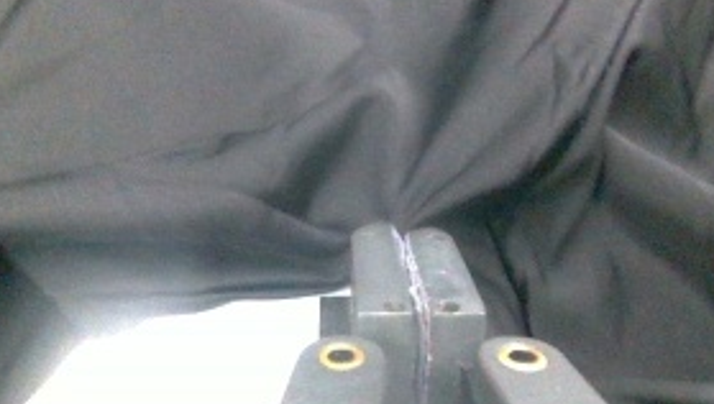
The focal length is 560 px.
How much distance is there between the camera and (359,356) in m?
0.07

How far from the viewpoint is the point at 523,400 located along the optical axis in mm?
64

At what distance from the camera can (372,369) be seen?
67mm

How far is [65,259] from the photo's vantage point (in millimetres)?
138

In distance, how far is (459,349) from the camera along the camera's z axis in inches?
3.09
